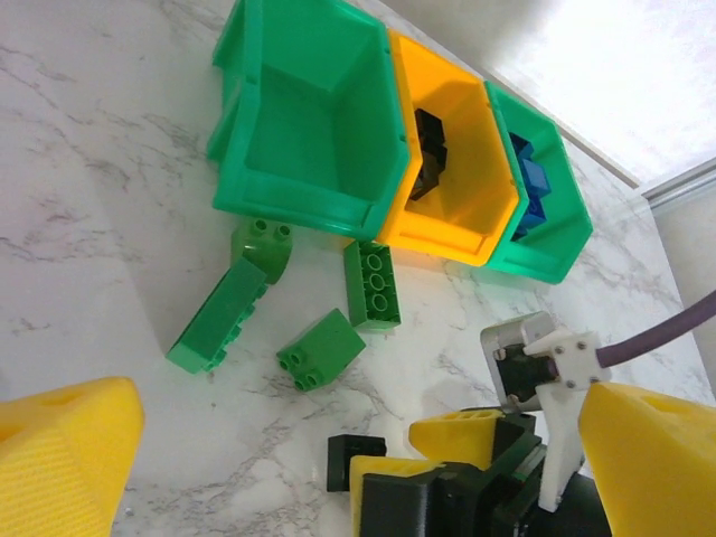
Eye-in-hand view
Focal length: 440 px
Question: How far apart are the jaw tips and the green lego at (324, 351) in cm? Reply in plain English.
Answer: Distance from the claw tips to the green lego at (324, 351) is estimated at 17.1 centimeters.

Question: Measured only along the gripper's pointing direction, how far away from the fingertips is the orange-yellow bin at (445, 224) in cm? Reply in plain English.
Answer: The axial distance from the jaws to the orange-yellow bin is 25.8 centimeters.

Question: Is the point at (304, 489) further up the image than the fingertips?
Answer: No.

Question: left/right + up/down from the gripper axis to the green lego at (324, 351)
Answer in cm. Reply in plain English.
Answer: The in-plane displacement from the gripper axis to the green lego at (324, 351) amounts to 2.2 centimeters left and 10.2 centimeters down.

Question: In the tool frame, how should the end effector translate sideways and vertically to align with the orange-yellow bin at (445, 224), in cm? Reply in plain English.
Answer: The in-plane displacement from the gripper axis to the orange-yellow bin at (445, 224) amounts to 6.6 centimeters right and 7.2 centimeters down.

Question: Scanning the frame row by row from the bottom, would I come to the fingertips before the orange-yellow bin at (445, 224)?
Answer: Yes.

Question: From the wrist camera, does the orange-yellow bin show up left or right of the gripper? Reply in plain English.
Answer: With respect to the fingers, the orange-yellow bin is located on the right.

